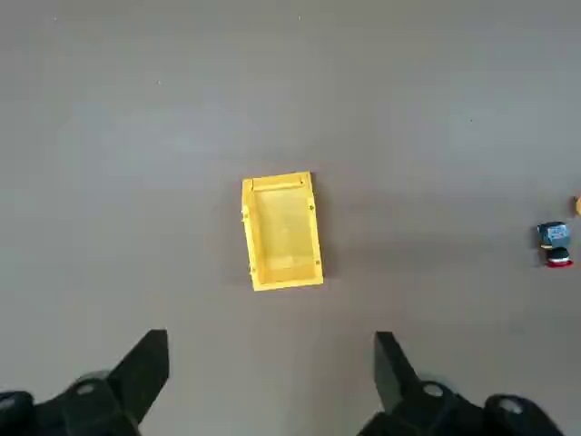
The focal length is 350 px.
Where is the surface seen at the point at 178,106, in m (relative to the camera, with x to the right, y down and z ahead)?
(-0.196, -0.200, 0.604)

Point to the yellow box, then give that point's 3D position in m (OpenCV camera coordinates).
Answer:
(282, 232), at (-0.016, 0.016, 0.632)

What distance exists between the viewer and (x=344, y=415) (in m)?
0.696

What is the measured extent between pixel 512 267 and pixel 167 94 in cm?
69.0

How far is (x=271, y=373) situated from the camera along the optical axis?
683 millimetres

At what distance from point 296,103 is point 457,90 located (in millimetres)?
275

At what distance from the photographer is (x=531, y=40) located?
580mm

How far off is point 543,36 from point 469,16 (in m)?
0.127

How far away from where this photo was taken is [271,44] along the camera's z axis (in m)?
0.586

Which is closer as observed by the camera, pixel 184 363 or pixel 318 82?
pixel 318 82

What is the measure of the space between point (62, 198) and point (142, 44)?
30.7 cm

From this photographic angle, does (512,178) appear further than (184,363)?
No

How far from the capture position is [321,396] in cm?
69.0

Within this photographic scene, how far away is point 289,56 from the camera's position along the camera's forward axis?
0.589m

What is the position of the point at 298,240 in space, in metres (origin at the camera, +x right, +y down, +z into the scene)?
(0.011, 0.031, 0.634)

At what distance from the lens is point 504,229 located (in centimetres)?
63.2

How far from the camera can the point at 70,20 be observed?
58.4cm
